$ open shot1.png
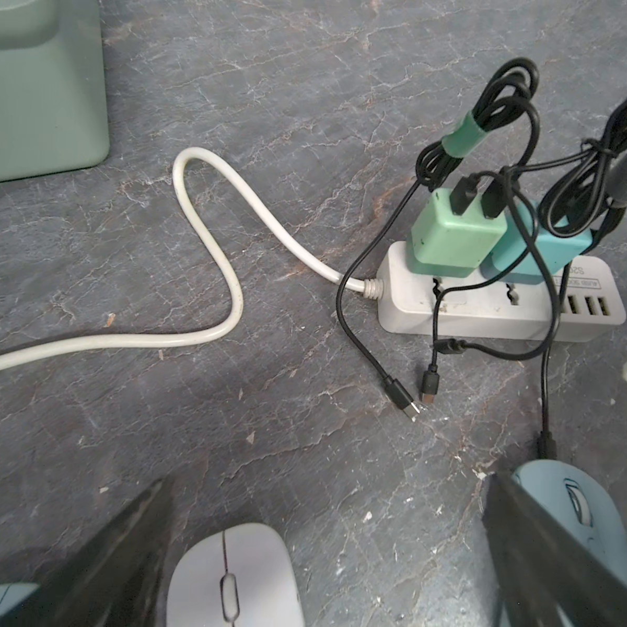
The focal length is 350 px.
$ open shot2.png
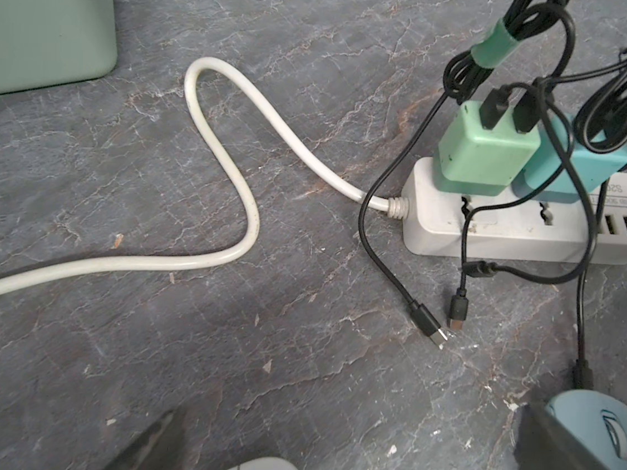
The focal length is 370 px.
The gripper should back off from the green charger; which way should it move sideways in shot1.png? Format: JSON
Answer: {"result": "left"}
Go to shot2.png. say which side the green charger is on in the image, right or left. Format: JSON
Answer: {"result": "right"}
